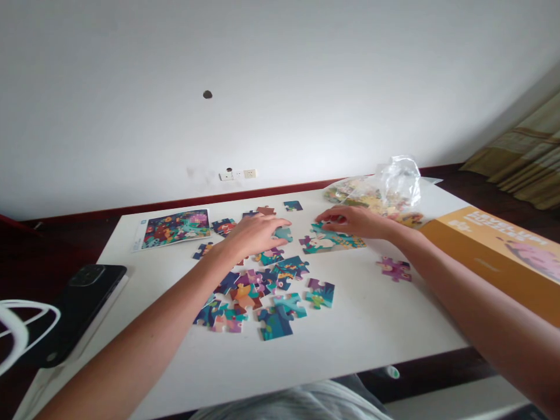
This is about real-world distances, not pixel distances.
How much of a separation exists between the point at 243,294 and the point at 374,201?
381 millimetres

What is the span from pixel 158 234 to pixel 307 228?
35.8 centimetres

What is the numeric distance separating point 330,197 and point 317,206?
0.175ft

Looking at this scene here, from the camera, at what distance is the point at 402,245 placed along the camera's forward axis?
0.33 metres

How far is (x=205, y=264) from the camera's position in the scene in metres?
0.26

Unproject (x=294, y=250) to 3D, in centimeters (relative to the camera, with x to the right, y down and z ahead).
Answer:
(2.9, 11.1, 38.3)

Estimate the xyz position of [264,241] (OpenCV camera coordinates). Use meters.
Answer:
(-0.028, 0.074, 0.325)

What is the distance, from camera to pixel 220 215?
0.46m

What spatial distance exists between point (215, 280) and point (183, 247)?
17.0 centimetres

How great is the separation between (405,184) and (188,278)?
21.24 inches

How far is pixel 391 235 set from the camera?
33.4 centimetres

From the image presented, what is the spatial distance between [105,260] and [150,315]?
259 millimetres

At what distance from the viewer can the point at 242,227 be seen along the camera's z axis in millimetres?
319

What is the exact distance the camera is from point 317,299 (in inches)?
12.25

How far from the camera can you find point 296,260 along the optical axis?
0.36m

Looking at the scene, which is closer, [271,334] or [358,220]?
[271,334]

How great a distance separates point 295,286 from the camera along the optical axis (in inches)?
12.77

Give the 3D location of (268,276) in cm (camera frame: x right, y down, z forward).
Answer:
(-2.2, 16.1, 33.2)

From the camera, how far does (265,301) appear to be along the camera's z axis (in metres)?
0.30
